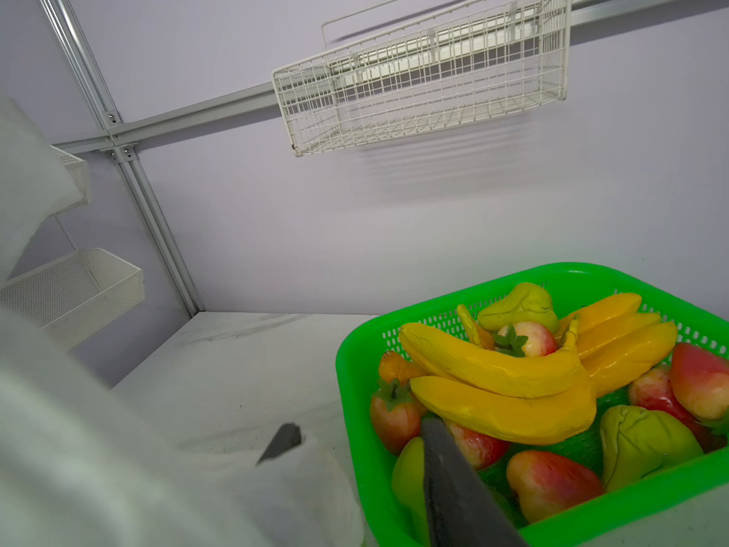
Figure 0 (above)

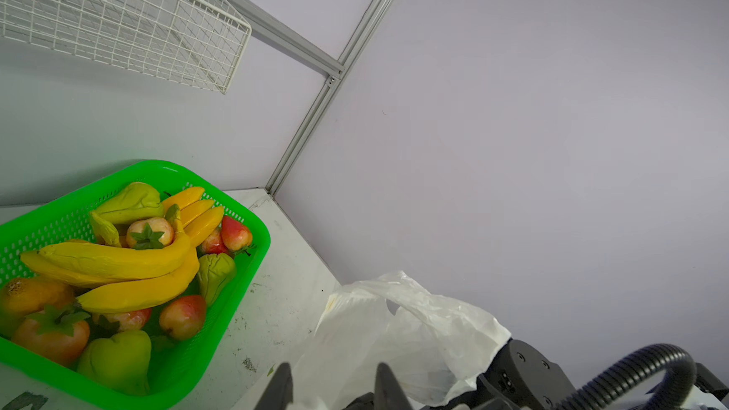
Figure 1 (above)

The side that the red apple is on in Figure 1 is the left.
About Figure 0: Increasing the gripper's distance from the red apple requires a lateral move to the left.
